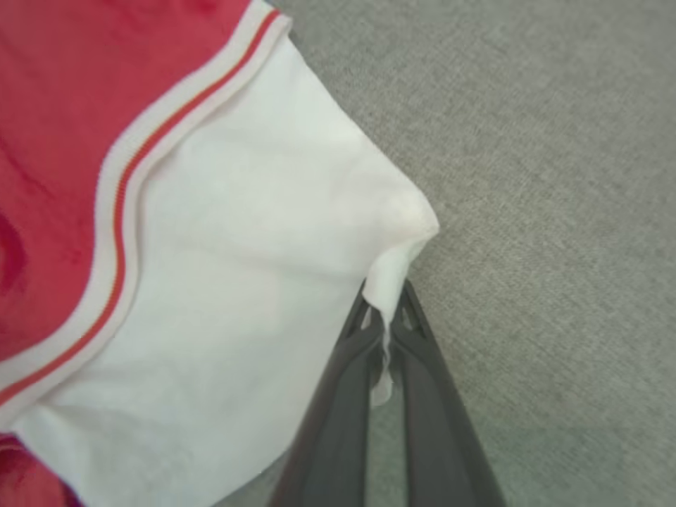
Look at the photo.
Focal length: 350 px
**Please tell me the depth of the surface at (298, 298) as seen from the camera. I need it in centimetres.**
Looks like 10.7 centimetres.

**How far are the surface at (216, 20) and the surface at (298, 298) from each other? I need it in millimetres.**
Looks like 100 millimetres.

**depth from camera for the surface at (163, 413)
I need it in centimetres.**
About 10.5 centimetres.

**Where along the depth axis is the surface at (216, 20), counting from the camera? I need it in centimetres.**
It's 12.2 centimetres away.

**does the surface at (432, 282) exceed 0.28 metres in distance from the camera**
no

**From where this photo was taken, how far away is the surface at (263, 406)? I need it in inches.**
It's roughly 4.1 inches from the lens.

